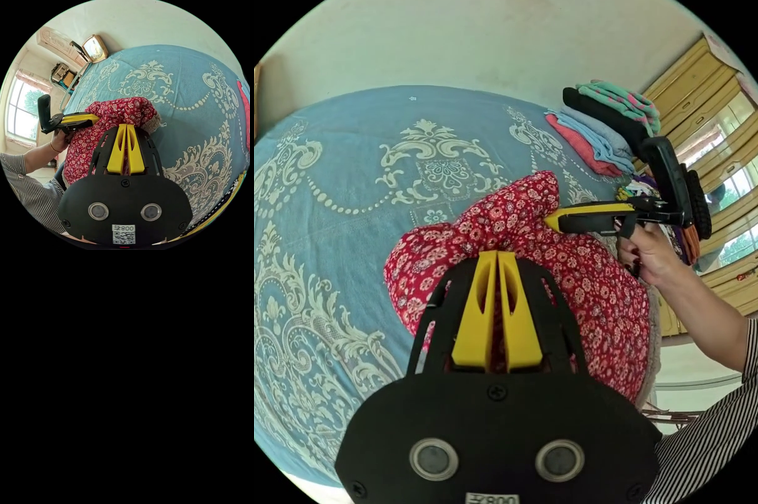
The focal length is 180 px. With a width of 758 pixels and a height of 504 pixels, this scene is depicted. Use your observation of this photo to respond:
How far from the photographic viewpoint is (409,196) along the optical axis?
29.7 centimetres

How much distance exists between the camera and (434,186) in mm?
328

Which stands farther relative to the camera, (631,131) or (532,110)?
(532,110)

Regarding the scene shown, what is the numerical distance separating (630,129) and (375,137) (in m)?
0.84

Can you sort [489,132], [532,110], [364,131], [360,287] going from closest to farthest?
[360,287] → [364,131] → [489,132] → [532,110]

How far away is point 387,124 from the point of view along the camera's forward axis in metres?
0.33

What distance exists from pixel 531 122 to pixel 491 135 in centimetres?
30.2

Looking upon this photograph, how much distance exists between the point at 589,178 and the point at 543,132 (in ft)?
0.90

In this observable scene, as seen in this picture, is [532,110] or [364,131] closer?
[364,131]

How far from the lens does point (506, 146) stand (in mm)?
487

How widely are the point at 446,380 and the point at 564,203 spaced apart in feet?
1.67

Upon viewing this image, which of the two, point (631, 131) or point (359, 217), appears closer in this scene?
point (359, 217)

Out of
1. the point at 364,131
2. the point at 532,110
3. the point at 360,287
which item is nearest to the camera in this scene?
the point at 360,287

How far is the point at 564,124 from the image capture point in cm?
67.4

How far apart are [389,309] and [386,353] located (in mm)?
68

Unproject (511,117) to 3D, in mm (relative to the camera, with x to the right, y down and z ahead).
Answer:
(28, -532, 585)

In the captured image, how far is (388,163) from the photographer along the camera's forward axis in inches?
11.75

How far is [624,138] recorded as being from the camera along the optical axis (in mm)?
533

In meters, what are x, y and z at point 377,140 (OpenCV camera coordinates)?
(-0.304, -0.274, 0.301)

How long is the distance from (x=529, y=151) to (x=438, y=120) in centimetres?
30.1

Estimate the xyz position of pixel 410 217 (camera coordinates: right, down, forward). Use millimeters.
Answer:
(-172, -63, 285)

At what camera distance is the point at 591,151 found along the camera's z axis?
25.05 inches

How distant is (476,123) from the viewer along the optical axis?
0.48 meters
